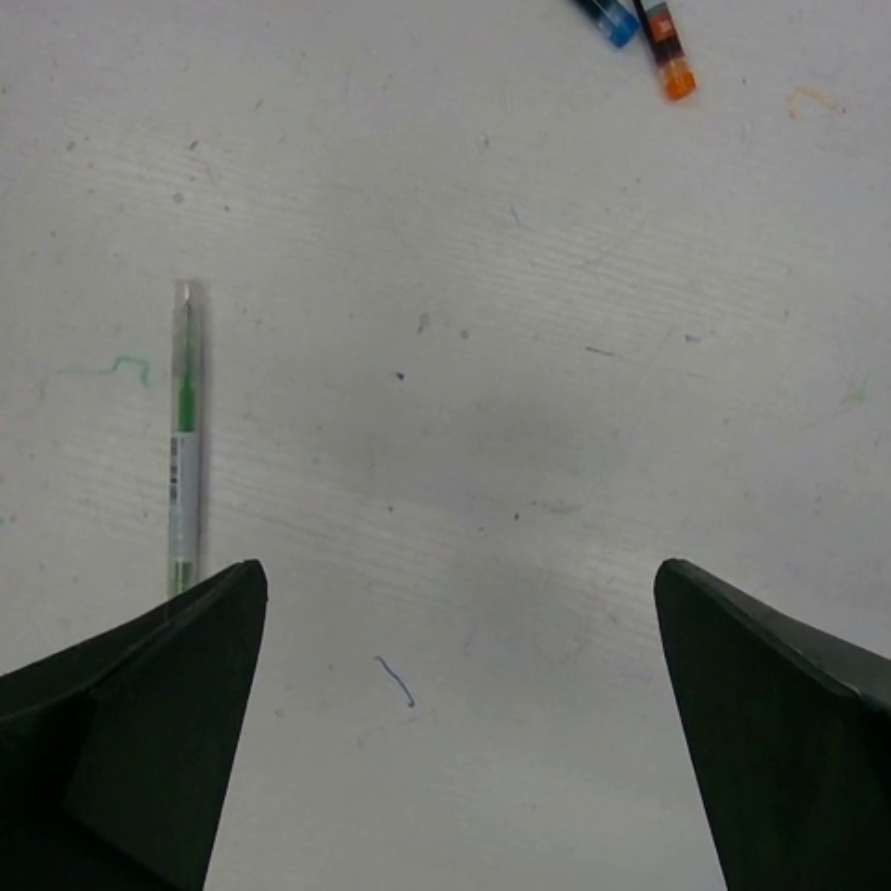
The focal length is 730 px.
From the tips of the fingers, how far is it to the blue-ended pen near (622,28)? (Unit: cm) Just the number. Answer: 18.8
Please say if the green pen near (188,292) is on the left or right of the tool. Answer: left
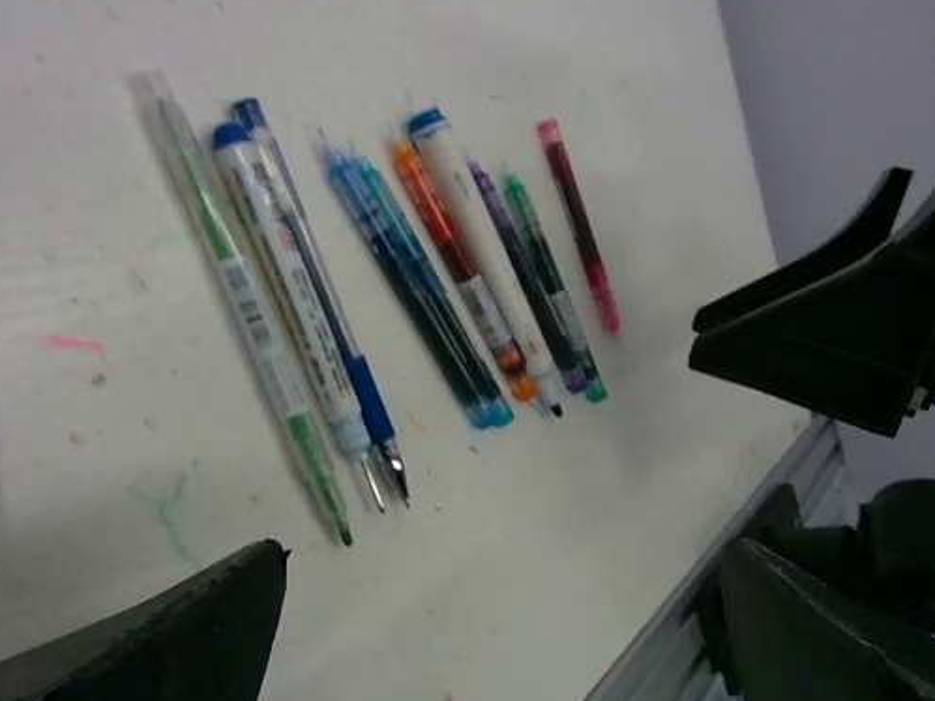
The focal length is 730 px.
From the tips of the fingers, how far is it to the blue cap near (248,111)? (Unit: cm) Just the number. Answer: 16.3
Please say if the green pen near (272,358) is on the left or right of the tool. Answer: left
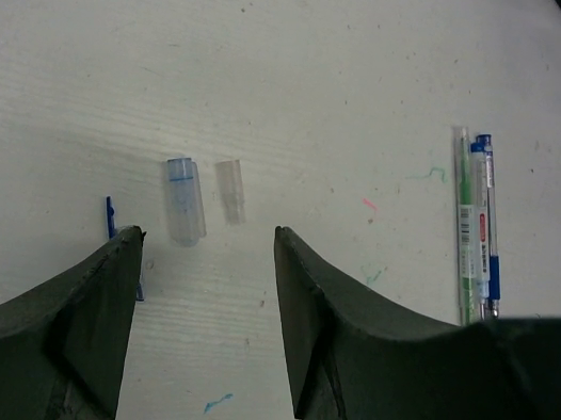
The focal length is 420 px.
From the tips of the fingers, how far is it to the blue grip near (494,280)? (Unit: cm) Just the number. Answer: 22.9
